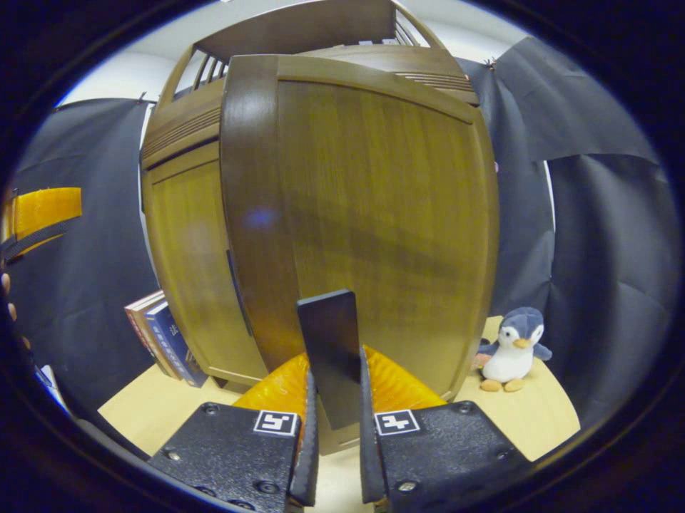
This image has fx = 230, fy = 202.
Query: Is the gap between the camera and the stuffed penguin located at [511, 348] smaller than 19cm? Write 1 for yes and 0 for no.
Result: 0
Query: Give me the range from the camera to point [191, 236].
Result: 29.3cm
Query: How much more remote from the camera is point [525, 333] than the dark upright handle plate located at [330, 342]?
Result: 19.9cm
